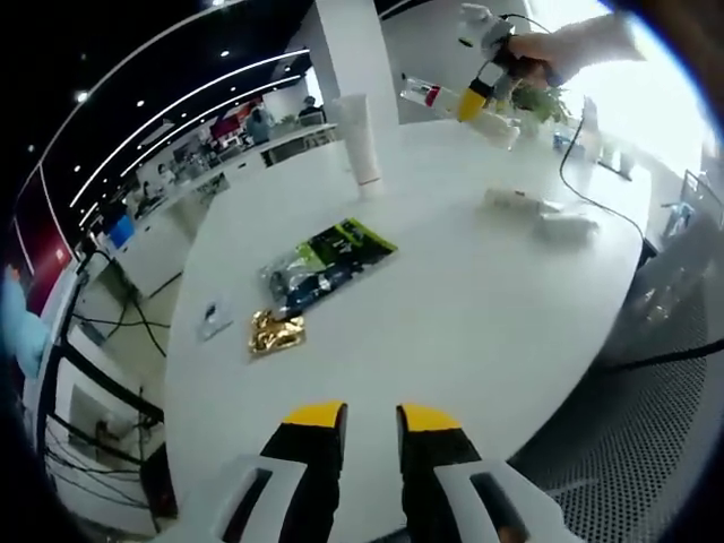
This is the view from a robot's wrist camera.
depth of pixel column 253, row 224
In this image, the depth of pixel column 253, row 224 is roughly 431 millimeters.
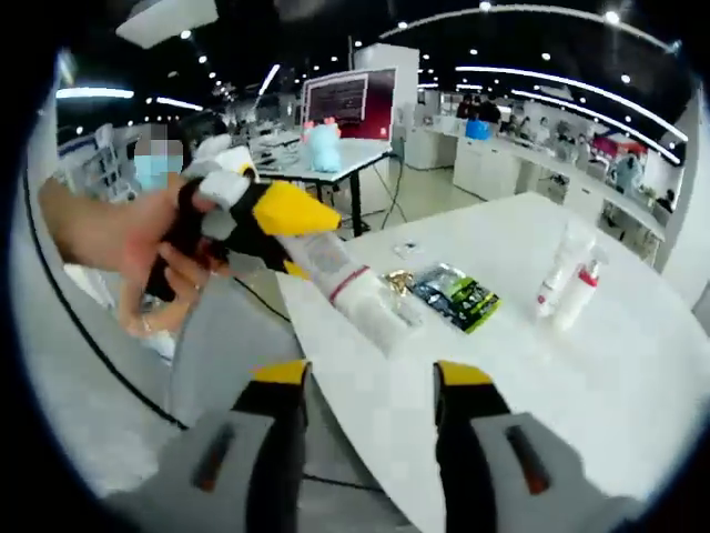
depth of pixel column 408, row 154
In this image, the depth of pixel column 408, row 154 is roughly 3703 millimeters.
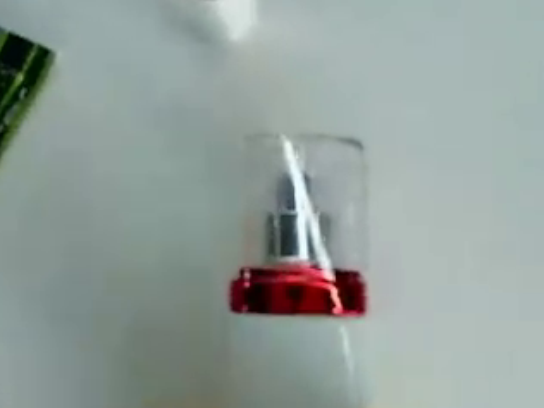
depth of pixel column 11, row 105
In this image, the depth of pixel column 11, row 105 is roughly 161 millimeters.
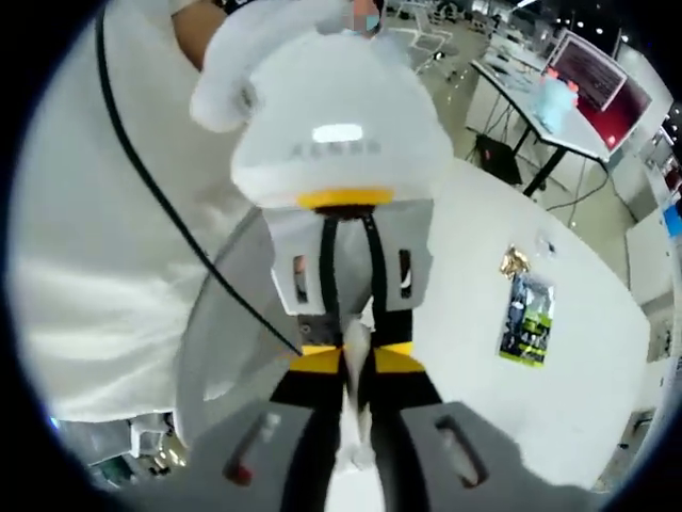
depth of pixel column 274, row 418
In this image, the depth of pixel column 274, row 418 is roughly 47 millimeters.
